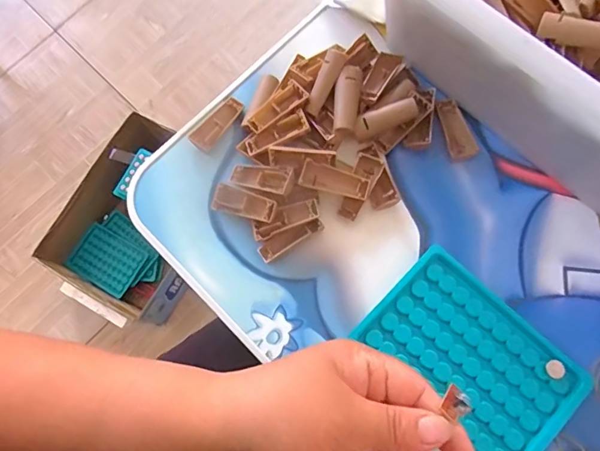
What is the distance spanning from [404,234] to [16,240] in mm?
869

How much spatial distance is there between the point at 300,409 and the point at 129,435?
86 mm

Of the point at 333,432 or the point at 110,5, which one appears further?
the point at 110,5

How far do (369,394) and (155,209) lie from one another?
0.700ft

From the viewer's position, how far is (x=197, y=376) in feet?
0.792

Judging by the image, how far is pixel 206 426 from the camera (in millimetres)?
221

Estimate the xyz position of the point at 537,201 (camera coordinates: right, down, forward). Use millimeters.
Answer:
(175, -18, 338)

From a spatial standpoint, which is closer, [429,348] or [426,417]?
[426,417]

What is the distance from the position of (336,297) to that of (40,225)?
804 millimetres

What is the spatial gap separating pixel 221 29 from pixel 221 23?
0.042 ft

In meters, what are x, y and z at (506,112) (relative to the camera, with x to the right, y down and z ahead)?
(0.157, -0.086, 0.349)

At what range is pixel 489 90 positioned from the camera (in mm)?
348

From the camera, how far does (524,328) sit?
0.998 feet

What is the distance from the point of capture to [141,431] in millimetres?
226

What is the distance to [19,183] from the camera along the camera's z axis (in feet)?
3.100

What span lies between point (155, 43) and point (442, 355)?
0.942m

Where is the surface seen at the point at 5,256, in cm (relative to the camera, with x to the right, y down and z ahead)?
(-58.4, 6.2, 90.9)

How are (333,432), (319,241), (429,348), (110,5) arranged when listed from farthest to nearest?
(110,5), (319,241), (429,348), (333,432)

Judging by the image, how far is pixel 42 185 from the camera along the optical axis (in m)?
0.948

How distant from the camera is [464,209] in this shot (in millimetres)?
338

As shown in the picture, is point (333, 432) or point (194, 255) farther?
point (194, 255)

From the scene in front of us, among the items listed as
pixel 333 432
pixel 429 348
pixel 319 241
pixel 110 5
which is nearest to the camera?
pixel 333 432

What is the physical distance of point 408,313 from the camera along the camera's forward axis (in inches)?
12.35
